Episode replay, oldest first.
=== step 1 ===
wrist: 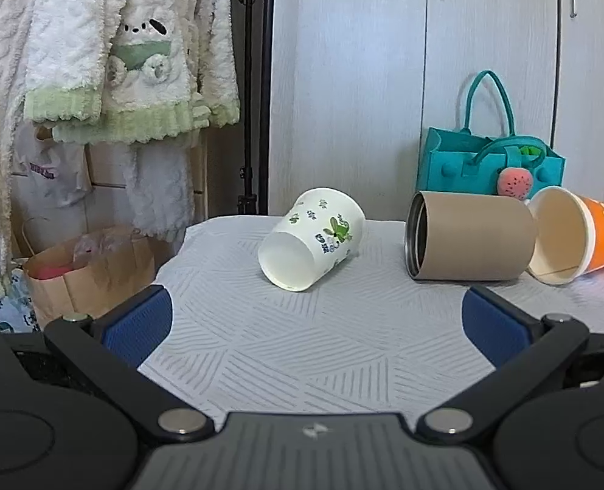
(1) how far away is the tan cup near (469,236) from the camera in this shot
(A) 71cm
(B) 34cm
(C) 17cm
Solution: B
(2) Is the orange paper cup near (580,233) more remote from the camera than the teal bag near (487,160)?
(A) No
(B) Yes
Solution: A
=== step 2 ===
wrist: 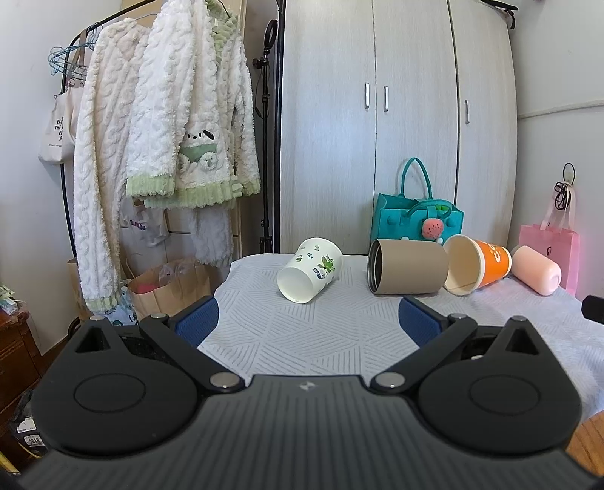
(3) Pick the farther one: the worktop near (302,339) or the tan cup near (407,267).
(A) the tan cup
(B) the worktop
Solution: A
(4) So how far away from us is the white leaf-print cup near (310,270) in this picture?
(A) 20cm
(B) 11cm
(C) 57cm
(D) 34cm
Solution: D
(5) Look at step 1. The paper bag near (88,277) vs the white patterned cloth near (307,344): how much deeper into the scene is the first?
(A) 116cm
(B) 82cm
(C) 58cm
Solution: C
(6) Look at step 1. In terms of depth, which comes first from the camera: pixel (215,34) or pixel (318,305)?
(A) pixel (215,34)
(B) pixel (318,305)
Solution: B
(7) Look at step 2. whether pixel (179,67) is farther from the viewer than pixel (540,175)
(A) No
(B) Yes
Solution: A
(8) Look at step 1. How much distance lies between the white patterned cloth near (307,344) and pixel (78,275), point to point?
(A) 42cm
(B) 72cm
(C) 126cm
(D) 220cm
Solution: B
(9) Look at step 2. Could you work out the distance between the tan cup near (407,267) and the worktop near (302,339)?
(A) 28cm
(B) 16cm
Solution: B
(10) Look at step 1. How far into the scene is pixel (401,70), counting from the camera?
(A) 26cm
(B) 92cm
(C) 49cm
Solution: B
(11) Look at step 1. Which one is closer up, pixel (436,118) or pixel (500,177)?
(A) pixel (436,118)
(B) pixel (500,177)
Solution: B
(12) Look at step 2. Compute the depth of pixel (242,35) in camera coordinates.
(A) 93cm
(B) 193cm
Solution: A
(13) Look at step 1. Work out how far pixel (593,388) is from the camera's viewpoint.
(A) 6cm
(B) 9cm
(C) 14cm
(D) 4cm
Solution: A
